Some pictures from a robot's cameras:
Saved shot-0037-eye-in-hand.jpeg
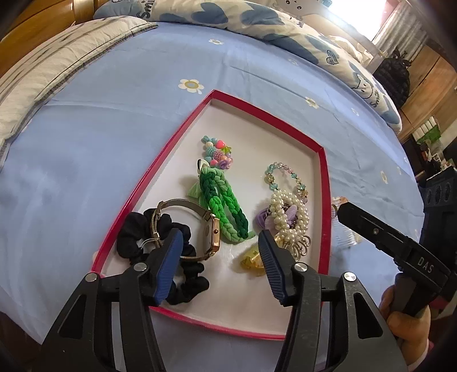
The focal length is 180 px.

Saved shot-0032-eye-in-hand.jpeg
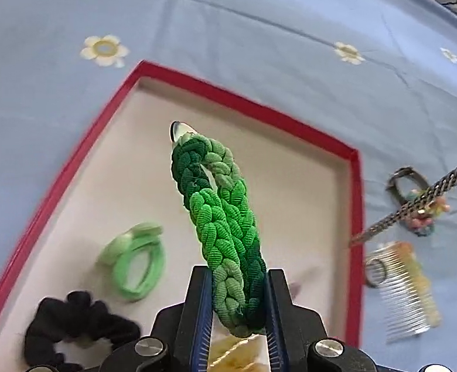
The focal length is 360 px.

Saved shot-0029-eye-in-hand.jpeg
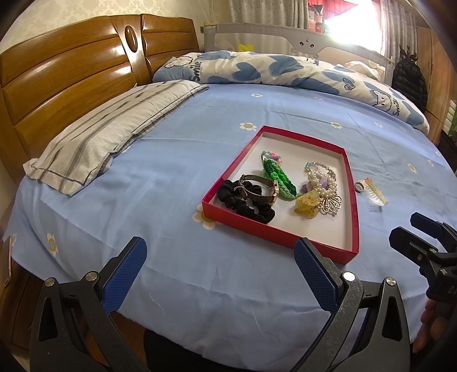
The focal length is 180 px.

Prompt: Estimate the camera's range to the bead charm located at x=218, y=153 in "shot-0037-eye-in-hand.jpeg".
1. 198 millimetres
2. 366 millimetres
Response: 1

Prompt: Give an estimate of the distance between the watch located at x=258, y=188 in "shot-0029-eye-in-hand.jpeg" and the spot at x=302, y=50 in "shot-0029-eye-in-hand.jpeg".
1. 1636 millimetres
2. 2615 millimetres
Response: 1

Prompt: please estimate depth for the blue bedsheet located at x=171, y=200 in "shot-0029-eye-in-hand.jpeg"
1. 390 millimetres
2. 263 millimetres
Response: 2

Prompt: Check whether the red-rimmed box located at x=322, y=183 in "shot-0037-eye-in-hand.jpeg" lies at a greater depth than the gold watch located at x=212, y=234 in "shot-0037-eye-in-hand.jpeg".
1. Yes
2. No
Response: 1

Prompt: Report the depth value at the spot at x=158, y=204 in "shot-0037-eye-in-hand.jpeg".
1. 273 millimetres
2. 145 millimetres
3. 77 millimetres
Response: 2

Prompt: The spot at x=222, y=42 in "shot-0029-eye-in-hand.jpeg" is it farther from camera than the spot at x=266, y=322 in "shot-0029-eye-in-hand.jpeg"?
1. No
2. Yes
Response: 2

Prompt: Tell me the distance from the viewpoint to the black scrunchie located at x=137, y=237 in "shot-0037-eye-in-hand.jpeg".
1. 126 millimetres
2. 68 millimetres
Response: 1

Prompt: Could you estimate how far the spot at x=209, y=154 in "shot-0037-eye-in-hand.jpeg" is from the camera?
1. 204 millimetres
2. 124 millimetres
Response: 1

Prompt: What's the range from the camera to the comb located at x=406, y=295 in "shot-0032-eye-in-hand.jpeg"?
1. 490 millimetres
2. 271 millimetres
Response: 2

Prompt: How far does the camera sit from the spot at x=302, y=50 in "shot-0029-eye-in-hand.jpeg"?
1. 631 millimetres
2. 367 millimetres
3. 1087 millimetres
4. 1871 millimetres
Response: 3

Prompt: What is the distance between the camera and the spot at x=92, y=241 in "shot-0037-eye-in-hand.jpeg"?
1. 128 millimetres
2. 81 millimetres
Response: 1

